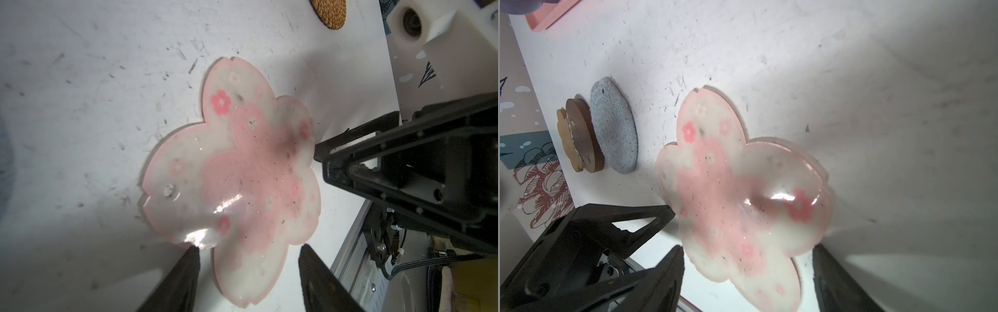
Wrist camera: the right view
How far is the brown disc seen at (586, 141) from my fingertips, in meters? ~0.294 meters.
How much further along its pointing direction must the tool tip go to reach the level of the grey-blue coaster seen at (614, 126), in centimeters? ~13.1 centimeters.
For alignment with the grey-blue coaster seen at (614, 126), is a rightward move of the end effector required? No.
